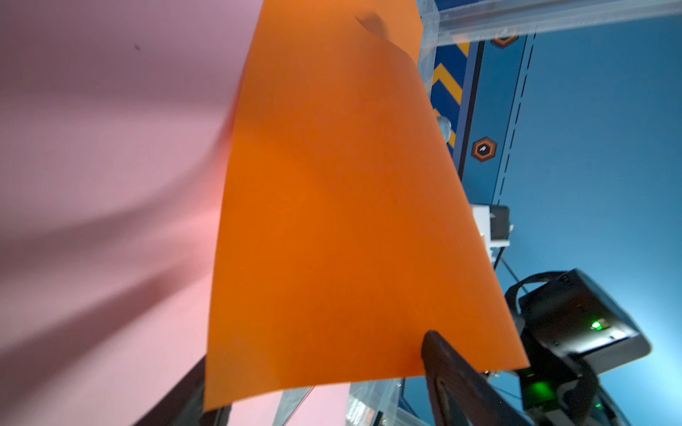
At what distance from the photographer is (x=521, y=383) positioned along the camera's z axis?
255 millimetres

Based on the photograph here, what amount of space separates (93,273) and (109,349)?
0.089 feet

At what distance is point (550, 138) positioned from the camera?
44.3 centimetres

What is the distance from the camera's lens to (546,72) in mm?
425

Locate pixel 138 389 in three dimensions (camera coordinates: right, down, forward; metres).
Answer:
(-0.076, 0.066, 0.093)

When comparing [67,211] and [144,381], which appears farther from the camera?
[144,381]

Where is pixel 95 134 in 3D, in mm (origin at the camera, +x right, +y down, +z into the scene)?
(-70, -21, 70)

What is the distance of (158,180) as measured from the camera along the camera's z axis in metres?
0.09

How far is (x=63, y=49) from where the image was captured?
6.2 cm

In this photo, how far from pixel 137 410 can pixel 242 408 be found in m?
0.07

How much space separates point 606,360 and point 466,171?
38.0 centimetres

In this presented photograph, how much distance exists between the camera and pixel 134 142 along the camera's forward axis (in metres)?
0.08

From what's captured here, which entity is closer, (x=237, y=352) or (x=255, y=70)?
(x=237, y=352)

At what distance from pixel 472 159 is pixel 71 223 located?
23.33 inches

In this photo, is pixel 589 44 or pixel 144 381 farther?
pixel 589 44

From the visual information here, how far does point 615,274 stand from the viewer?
439 mm

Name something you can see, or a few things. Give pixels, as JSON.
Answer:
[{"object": "orange paper", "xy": [332, 221]}]

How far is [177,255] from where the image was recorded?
0.320ft
